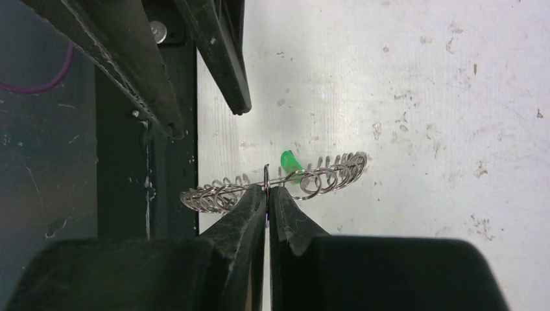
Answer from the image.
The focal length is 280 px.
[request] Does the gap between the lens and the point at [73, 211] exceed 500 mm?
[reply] no
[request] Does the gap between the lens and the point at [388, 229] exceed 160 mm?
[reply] yes
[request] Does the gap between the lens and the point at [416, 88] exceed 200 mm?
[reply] yes
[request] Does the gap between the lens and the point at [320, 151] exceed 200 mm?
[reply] yes
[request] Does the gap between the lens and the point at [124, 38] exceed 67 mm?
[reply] yes
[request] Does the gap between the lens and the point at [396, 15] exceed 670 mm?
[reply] no
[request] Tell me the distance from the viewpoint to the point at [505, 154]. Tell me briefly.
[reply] The point at [505, 154] sits 336 mm from the camera.
